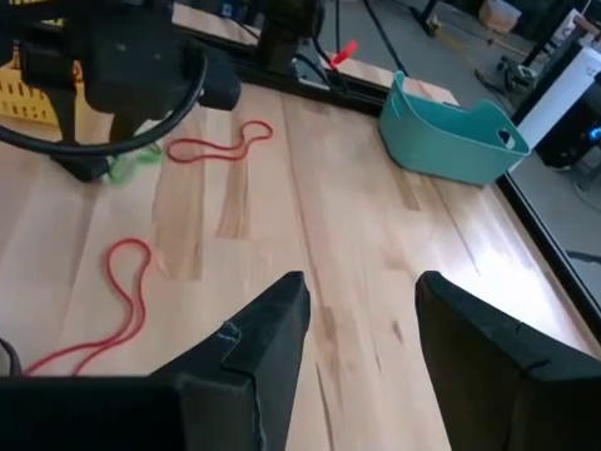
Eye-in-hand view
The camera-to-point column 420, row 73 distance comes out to 3213 millimeters.
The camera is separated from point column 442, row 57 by 3754 millimeters.
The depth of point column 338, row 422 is 290 millimeters.
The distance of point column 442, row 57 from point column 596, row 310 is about 3836 millimeters.
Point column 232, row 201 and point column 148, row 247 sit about 96 millimeters from each other.
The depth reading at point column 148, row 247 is 336 millimeters.
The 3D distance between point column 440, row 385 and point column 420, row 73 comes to 3497 millimeters.
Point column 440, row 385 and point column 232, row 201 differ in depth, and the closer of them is point column 440, row 385.
